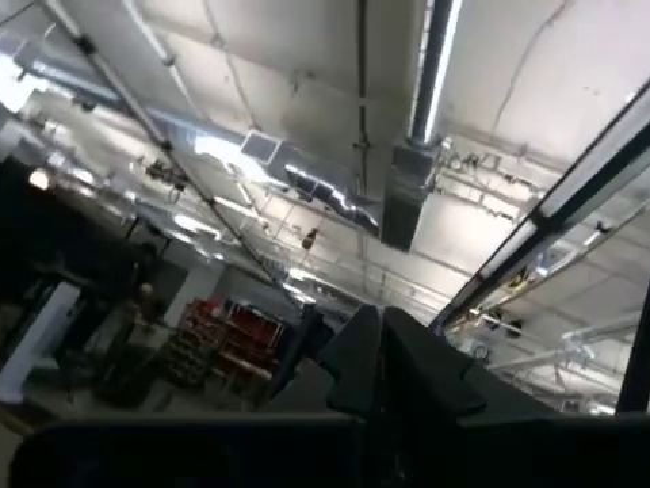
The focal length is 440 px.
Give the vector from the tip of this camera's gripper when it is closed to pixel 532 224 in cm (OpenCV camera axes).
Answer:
(105.1, -12.1, 209.0)

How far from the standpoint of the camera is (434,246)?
370.5cm

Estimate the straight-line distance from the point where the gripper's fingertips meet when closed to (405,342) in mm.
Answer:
26

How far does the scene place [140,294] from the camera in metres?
4.213

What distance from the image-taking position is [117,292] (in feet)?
13.465

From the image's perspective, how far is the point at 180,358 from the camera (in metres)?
4.231

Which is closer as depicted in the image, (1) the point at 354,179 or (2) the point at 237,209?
(1) the point at 354,179

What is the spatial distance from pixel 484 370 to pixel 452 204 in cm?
315.1

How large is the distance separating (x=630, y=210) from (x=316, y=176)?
2059 millimetres

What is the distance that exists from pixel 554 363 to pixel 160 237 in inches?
158.30

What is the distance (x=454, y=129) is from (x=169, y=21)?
1.776 meters

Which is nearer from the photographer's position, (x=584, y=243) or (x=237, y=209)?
(x=584, y=243)

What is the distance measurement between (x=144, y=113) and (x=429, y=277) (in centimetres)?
283.7

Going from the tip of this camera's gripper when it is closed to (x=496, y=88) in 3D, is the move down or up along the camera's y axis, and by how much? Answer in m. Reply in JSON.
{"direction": "up", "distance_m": 0.782}

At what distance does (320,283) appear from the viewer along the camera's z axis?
476.0cm

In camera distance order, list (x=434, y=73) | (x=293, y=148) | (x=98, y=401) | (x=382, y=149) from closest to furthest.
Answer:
(x=434, y=73) < (x=382, y=149) < (x=293, y=148) < (x=98, y=401)

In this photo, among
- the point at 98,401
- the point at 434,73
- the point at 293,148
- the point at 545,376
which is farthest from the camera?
the point at 545,376

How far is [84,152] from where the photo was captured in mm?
4417

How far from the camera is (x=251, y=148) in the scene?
3335mm

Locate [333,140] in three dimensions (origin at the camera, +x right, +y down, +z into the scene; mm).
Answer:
(63, -709, 3008)

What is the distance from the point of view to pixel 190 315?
171.23 inches

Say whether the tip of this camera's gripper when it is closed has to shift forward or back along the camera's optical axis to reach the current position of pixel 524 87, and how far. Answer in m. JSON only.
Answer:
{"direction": "forward", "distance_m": 1.937}

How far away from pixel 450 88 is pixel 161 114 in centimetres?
222.3

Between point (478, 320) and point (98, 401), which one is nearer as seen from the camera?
point (98, 401)

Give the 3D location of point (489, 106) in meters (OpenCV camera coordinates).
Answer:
(0.852, -0.711, 2.235)

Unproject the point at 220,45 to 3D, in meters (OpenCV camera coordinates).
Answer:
(-0.616, -1.168, 2.602)

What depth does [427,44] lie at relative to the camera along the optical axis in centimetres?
188.5
